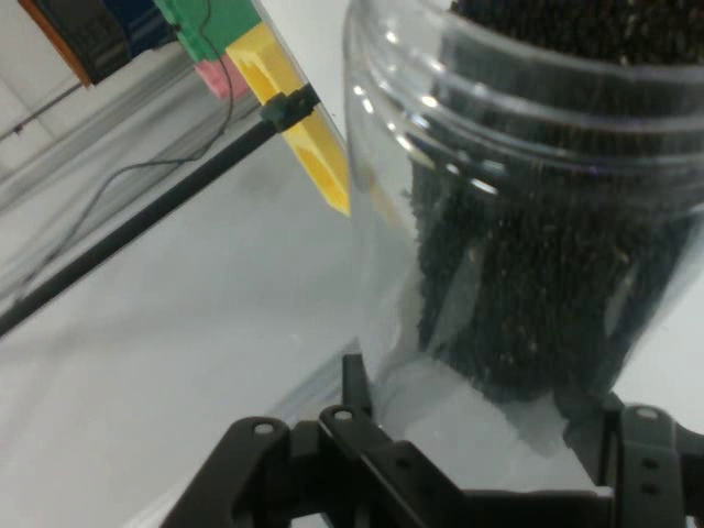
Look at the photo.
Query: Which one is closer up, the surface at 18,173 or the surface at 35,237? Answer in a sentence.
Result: The surface at 35,237 is closest.
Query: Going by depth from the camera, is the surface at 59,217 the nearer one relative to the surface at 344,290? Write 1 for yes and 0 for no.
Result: 0
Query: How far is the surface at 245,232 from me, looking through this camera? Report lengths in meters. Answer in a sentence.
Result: That's 1.44 m.
